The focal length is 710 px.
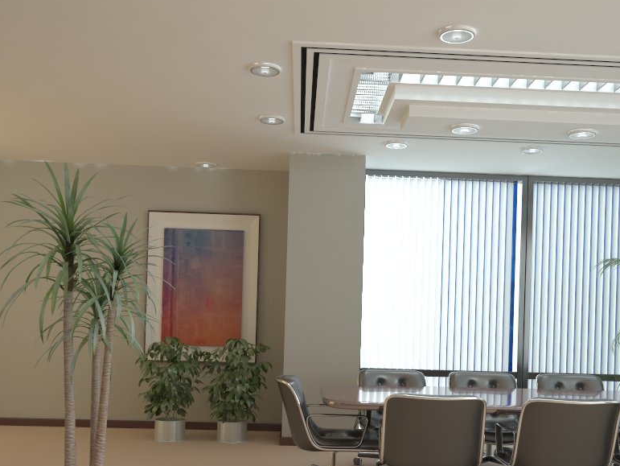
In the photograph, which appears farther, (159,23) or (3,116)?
(3,116)

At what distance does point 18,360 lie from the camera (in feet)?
26.7

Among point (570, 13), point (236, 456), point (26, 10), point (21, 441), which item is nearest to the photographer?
point (570, 13)

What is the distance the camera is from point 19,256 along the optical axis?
326 inches

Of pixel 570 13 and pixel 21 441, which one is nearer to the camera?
pixel 570 13

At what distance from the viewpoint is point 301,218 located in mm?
7455

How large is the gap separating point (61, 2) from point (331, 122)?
2.71m

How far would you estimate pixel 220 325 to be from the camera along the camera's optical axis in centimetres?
819

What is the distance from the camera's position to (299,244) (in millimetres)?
7420

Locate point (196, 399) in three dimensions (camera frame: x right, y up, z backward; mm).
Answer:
(-1320, -1929, -8115)

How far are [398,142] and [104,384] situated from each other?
4189mm

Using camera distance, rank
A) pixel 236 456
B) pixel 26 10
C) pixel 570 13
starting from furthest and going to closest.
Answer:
pixel 236 456 > pixel 26 10 > pixel 570 13

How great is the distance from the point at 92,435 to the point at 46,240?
204 inches

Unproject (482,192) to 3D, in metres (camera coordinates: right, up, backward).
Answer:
(2.01, 0.46, -8.29)

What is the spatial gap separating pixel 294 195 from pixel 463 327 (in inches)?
98.5

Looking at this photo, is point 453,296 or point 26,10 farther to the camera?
point 453,296

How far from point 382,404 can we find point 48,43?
3.24 metres

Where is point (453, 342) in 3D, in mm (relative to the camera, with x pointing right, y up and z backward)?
(1659, -1262, -8088)

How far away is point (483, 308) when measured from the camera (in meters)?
8.12

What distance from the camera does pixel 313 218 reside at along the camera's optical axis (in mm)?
7456

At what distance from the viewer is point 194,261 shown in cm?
828

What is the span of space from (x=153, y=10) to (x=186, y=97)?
159 centimetres

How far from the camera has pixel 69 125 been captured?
269 inches
